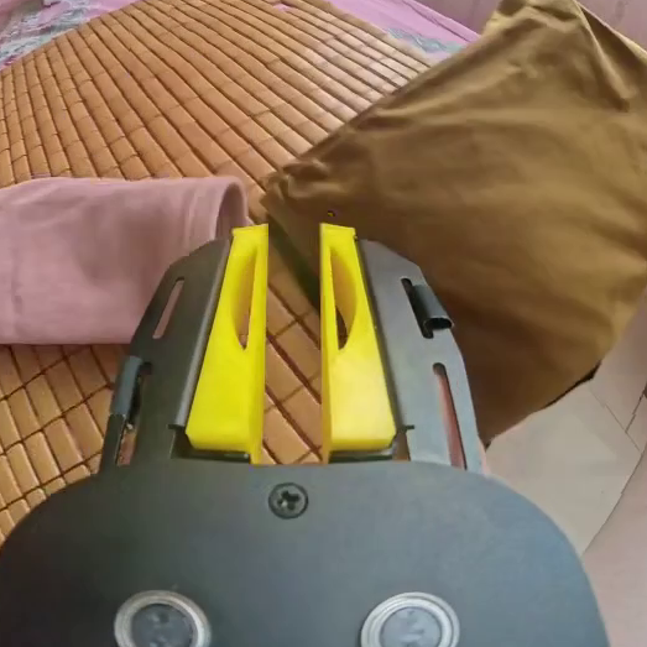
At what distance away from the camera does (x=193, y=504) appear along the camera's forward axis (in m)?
0.051

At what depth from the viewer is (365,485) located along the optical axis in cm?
5.5

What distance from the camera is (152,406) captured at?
67mm

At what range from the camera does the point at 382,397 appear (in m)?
0.073

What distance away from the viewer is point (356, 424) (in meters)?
0.068

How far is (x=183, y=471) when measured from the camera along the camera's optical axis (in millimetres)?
54

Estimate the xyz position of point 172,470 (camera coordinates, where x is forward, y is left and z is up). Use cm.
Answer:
(5.4, 2.4, -2.6)

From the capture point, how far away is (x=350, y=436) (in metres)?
0.067

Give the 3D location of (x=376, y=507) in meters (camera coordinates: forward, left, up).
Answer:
(0.053, -0.009, -0.030)

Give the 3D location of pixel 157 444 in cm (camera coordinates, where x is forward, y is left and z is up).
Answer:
(6.2, 3.1, -2.5)

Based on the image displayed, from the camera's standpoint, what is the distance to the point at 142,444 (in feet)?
0.202

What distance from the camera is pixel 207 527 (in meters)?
0.049
